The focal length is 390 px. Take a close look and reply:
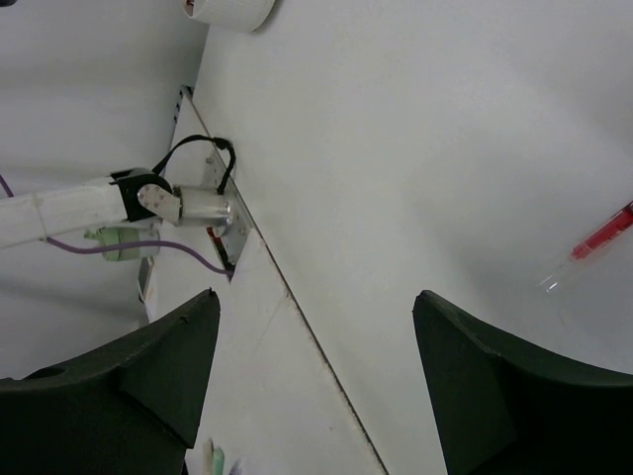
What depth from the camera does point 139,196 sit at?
528 millimetres

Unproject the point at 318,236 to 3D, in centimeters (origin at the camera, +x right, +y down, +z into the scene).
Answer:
(-0.5, -0.7, 44.8)

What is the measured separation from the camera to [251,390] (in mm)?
583

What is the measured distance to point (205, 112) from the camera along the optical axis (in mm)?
716

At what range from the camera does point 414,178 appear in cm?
33.6

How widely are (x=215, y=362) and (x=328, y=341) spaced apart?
0.344 m

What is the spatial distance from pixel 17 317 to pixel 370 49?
1180 mm

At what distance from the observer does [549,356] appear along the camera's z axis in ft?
0.279

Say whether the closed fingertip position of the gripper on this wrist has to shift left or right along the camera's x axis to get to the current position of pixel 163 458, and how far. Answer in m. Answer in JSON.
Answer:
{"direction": "left", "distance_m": 0.037}

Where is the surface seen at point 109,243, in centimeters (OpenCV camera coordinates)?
(-46.4, 0.4, 83.7)

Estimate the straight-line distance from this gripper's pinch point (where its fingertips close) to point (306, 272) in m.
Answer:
0.322

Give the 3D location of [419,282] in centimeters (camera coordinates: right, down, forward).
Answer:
(8.3, 3.5, 33.5)

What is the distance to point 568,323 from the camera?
0.243 metres

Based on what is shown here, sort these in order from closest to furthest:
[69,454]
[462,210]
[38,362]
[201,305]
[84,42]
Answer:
[69,454]
[201,305]
[462,210]
[84,42]
[38,362]

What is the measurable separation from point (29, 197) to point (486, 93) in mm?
513

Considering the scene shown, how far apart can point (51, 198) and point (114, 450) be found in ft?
1.671

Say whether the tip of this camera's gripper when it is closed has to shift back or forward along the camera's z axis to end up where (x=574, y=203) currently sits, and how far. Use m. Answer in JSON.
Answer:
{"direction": "forward", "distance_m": 0.089}

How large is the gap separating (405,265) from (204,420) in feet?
1.952

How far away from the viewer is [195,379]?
0.392 ft

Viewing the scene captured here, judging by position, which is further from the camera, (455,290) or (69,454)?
(455,290)

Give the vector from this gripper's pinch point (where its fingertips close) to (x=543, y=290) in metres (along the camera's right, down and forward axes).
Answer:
(0.147, 0.010, 0.105)

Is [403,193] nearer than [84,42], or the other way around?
[403,193]

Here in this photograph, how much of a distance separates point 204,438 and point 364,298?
1.824 ft

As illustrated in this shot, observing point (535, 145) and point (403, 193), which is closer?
point (535, 145)

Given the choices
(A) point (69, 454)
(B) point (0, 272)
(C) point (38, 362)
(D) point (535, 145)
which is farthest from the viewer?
(C) point (38, 362)

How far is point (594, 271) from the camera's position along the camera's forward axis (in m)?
0.230

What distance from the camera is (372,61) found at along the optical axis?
1.224 ft
